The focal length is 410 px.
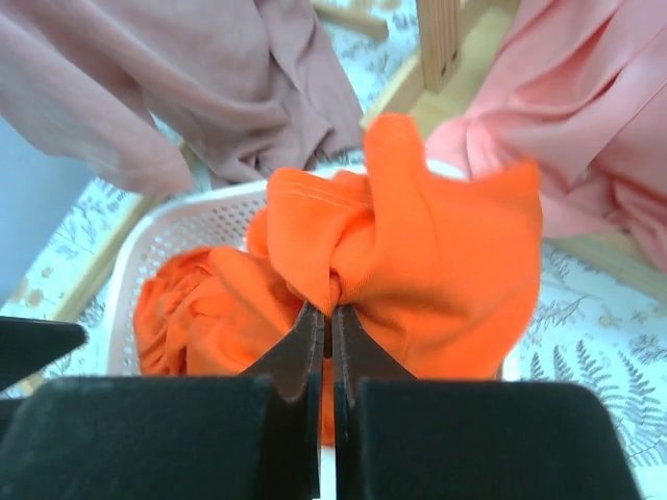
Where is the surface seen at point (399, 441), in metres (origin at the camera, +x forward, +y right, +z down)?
(0.031, 0.005, 0.014)

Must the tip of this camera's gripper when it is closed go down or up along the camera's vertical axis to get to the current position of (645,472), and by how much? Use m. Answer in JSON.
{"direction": "down", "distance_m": 0.144}

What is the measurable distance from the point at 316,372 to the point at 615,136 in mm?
246

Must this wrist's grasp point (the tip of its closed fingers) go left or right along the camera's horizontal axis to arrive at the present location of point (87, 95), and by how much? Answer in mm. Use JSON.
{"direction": "left", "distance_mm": 156}

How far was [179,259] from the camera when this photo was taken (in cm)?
41.0

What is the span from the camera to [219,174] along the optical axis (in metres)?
0.475

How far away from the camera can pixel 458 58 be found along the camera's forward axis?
1.450 ft

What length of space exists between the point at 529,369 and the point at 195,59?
1.345ft

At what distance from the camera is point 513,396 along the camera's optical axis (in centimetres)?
3.3

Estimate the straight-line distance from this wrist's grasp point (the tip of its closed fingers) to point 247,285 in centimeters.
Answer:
3.2

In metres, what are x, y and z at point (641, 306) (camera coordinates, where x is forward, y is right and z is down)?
(0.337, 0.256, 0.043)

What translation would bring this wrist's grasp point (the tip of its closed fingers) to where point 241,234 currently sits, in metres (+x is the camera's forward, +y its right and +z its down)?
(0.304, -0.101, -0.041)

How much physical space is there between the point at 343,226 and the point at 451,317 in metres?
0.048

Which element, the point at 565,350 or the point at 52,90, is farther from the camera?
the point at 565,350

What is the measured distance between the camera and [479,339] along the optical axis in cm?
14.4

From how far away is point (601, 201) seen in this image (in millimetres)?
335

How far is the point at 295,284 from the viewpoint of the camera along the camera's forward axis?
12.6cm

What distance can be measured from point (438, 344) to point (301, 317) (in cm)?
5.0

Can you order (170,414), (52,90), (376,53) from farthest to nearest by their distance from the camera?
(376,53), (52,90), (170,414)

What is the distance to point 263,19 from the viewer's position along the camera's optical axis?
0.499 m

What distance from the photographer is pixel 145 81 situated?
0.312 m

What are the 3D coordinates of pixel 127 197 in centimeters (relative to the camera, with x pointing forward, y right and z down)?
(55.0, -27.9, -7.7)

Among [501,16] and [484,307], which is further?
[501,16]

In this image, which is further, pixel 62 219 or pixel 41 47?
pixel 62 219

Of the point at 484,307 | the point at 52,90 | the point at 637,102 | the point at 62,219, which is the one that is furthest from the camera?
the point at 62,219

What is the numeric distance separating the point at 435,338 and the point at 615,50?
0.235m

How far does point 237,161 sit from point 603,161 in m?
0.333
